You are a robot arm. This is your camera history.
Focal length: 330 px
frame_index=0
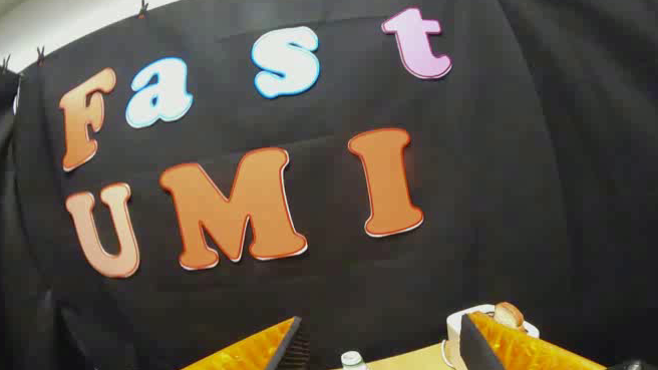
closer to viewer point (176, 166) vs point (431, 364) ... point (431, 364)
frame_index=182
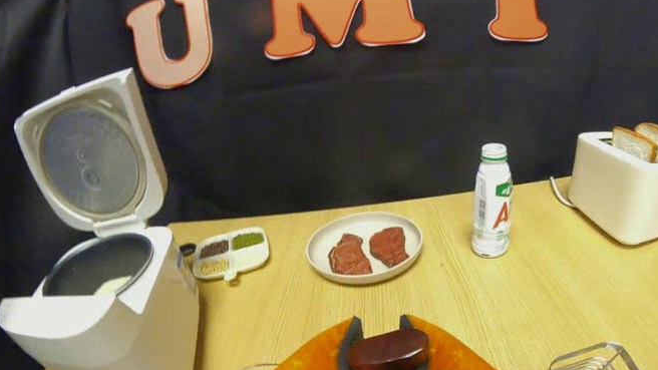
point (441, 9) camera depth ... 58.1 cm
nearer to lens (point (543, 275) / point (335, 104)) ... point (543, 275)
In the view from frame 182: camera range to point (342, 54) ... 66.6 cm
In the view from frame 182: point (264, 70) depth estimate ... 70.8 cm
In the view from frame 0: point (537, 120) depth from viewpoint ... 82.4 cm
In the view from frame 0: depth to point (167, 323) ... 81.1 cm
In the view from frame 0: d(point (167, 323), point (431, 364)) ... 75.7 cm
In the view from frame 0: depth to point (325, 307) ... 81.5 cm
